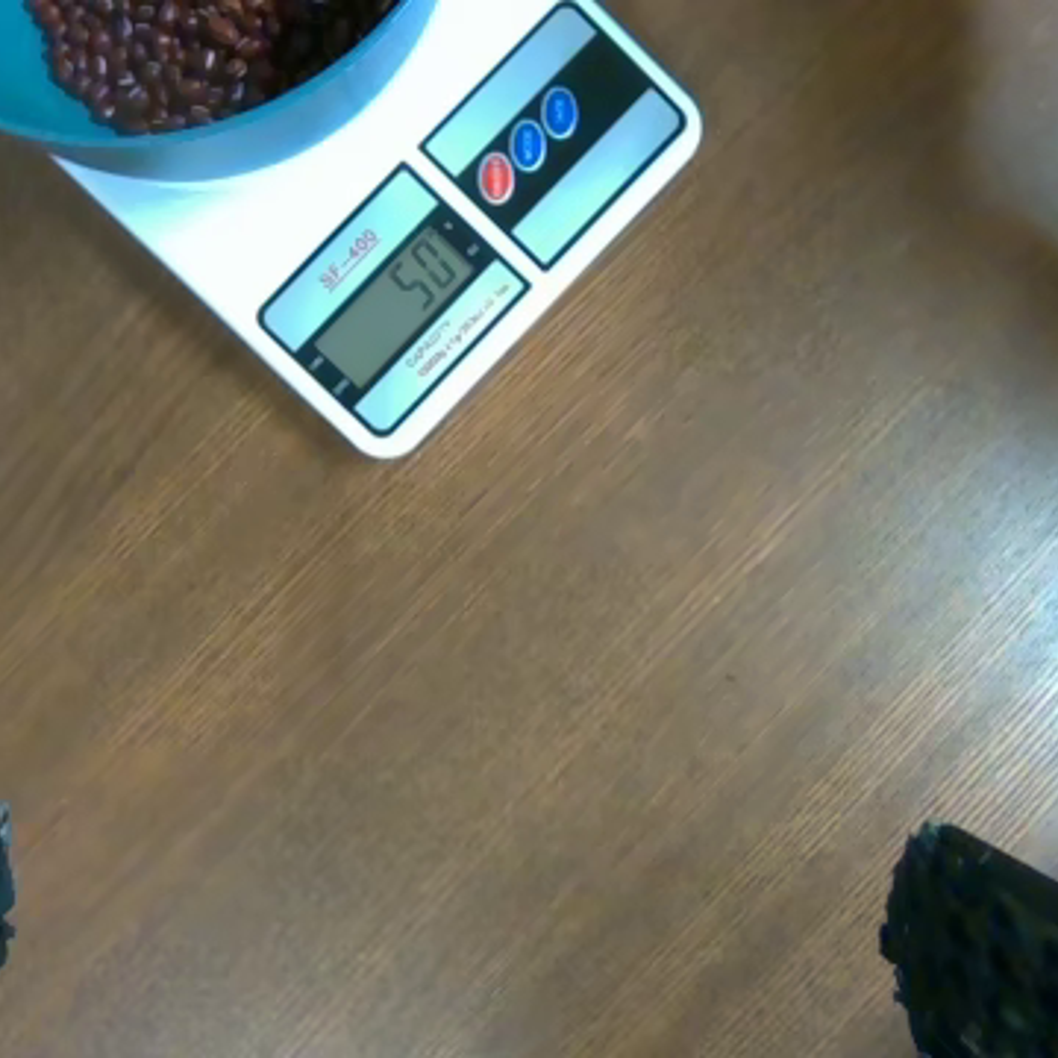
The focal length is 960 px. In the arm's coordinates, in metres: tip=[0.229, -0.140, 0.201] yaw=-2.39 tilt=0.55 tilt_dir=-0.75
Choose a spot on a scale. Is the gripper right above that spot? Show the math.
Scale: pixel (589, 133)
Going straight down, the gripper lands at: (491, 695)
Gap right in the image ≈ 0.030 m
Gap up in the image ≈ 0.177 m
Image right, in the arm's axes = (cos(yaw), sin(yaw)) = (cos(-2.39), sin(-2.39)) = (-0.731, -0.683)
Image up, in the arm's axes = (-sin(yaw), cos(yaw)) = (0.683, -0.731)
Move = gap right * image right + gap up * image up = 0.030 * (-0.731, -0.683) + 0.177 * (0.683, -0.731) = (0.099, -0.150) m
Target = tip + move = (0.229, -0.140) + (0.099, -0.150) = (0.328, -0.290) m
Distance to move = sqrt(0.099^2 + (-0.150)^2) = 0.180 m
Lined up (within 0.02 m)? 0.180 >= 0.02, so no
